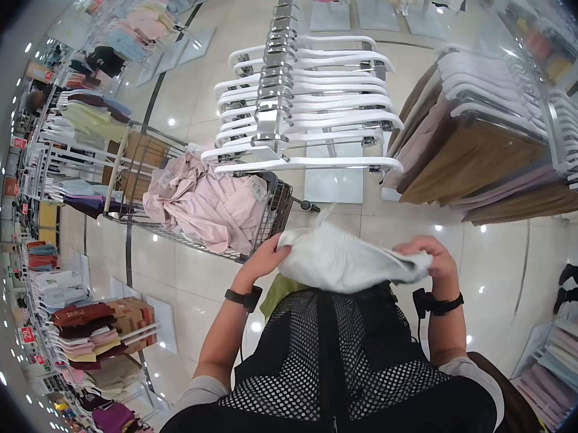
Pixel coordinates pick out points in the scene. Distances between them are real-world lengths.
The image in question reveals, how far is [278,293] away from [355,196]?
987 mm

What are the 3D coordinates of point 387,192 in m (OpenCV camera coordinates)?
(0.665, -0.159, 1.394)

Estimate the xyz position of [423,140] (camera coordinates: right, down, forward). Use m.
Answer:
(0.383, -0.216, 0.526)

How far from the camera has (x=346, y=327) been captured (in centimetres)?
33.4

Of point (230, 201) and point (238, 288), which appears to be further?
point (230, 201)

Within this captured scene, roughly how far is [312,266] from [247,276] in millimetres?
153

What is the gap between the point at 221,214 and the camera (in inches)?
33.35

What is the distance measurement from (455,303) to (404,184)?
74.3 cm

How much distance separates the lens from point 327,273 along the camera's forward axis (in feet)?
1.370

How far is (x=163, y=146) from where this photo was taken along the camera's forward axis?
95.6 centimetres

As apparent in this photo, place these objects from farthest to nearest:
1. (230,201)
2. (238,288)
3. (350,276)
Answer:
(230,201) → (238,288) → (350,276)

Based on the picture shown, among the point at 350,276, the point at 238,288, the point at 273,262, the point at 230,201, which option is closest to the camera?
the point at 350,276

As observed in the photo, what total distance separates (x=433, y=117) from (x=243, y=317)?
0.645m

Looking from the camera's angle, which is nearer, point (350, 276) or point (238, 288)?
point (350, 276)

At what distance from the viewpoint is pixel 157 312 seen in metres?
1.822

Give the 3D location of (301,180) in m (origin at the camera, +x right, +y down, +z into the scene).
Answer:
(0.086, -0.249, 1.540)

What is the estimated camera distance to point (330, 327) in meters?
0.327

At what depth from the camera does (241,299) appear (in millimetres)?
472

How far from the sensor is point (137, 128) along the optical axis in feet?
4.534

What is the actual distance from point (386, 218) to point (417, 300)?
1.205 metres

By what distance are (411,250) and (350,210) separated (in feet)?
3.888

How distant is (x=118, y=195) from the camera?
4.127 ft
